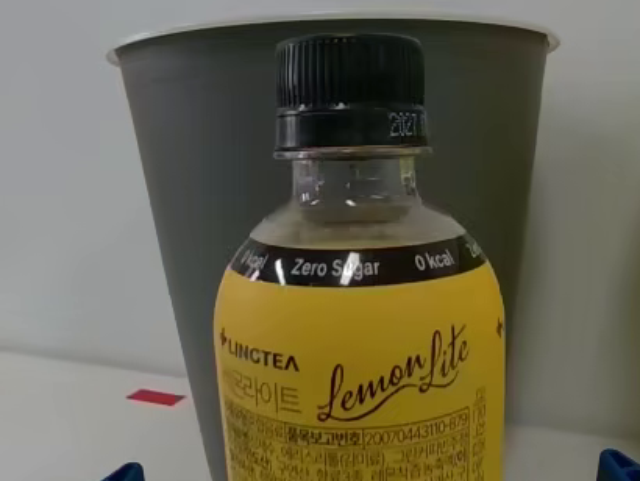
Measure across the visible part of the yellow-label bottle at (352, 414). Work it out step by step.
Actual span ~ 5.7 cm
Endpoints: (224, 414), (501, 414)
Span in the image = 501 - 224 = 277 px
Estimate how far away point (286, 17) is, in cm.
20.1
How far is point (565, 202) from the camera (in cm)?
37.0
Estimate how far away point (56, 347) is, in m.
0.56
